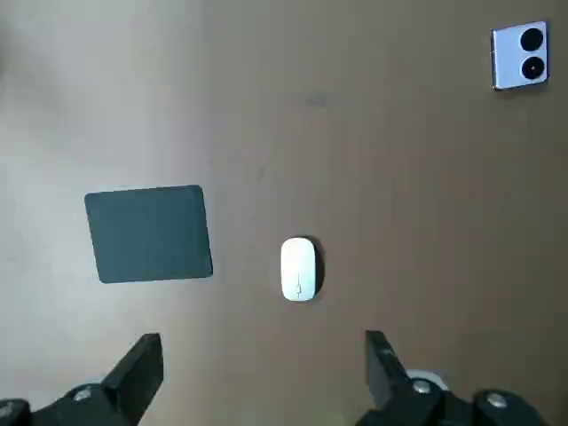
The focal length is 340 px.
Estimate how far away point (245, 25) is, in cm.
52.7
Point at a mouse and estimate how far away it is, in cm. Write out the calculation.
Location: (299, 266)
Edge pixels: (298, 237), (298, 301)
Size in pixels = 301 - 237 = 64 px
Actual size ~ 11.2 cm
Distance from the camera = focal length * actual size / size in pixels = 340 * 11.2 / 64 = 59.5 cm
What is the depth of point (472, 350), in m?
0.610
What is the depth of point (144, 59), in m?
0.542
